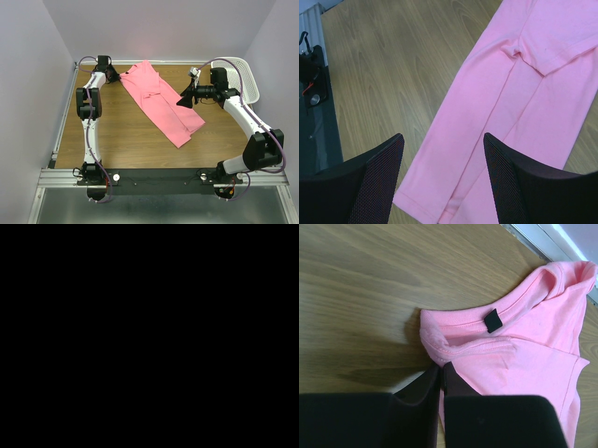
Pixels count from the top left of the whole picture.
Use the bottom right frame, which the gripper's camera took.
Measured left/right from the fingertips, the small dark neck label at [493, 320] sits 4.5 cm to the right.
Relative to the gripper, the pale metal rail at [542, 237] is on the right.
